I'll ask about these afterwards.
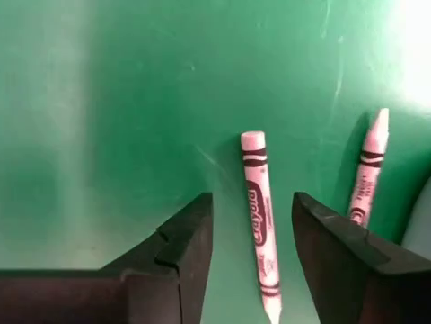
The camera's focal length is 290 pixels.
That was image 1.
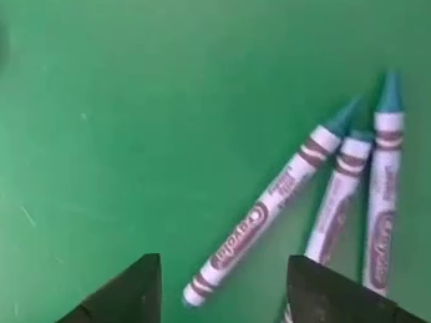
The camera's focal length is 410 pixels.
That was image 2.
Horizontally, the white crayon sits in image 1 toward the right.
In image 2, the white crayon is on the right.
